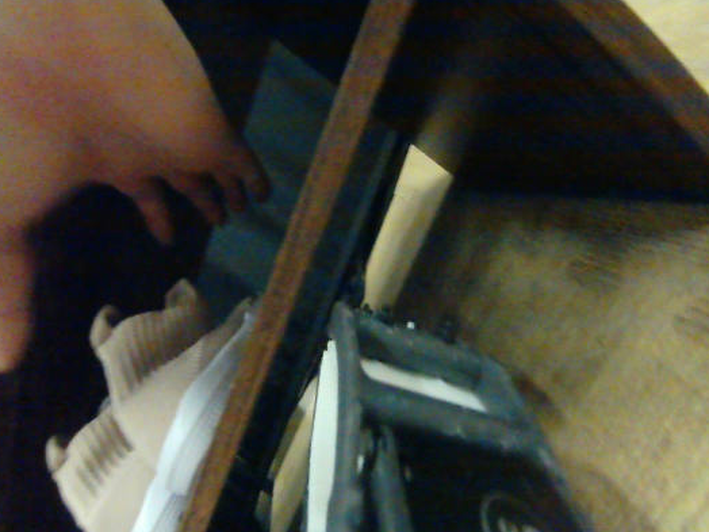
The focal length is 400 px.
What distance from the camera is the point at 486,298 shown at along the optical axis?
0.24 m

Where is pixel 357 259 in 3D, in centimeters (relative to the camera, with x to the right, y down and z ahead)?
(0.1, -0.9, 57.3)

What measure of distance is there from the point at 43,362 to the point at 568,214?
278 mm

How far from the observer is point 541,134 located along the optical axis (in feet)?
0.56

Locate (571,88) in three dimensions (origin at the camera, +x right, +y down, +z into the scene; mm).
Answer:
(66, -54, 127)

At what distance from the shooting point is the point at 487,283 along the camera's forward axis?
250mm

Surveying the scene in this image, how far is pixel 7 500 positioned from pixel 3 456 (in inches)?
1.47

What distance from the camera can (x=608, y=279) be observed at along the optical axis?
0.554 ft

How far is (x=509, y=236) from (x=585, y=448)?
128 millimetres

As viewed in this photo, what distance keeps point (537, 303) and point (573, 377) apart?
1.70 inches

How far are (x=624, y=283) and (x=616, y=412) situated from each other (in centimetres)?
4.7

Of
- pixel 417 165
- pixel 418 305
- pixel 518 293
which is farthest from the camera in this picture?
pixel 417 165

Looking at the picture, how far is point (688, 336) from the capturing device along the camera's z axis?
13.3 cm

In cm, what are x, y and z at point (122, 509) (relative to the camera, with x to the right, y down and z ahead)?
(-9.4, 9.8, 16.2)

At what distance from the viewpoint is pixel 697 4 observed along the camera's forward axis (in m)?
0.19

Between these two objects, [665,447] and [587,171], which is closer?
[665,447]

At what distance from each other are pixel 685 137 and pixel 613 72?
1.14 inches

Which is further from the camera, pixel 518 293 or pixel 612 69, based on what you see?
pixel 518 293

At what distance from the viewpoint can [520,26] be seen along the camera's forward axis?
0.363 ft

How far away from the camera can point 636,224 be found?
167mm

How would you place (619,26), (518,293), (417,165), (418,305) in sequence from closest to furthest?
(619,26) < (518,293) < (418,305) < (417,165)

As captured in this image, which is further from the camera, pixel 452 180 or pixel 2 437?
pixel 452 180

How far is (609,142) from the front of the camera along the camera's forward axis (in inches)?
5.73
